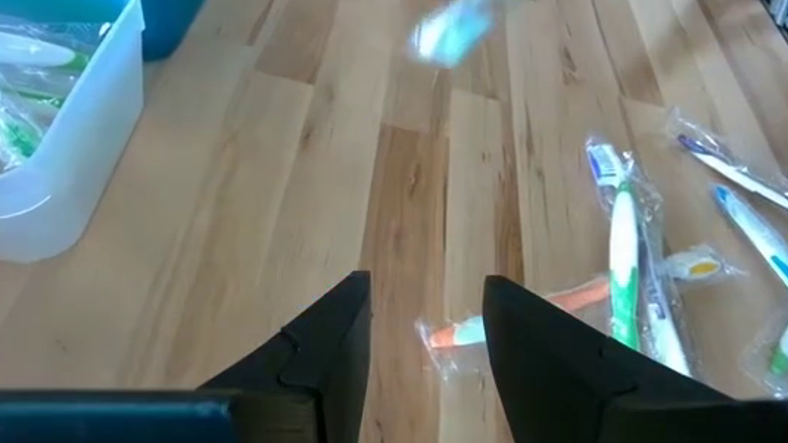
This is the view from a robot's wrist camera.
Do your fingertips sit left of the toothbrush @ (763,237)?
Options: No | Yes
Yes
Would moving the gripper ahead by 0.4 m leave its fingertips short of the toothbrush @ (763,237)?
Options: Yes | No
No
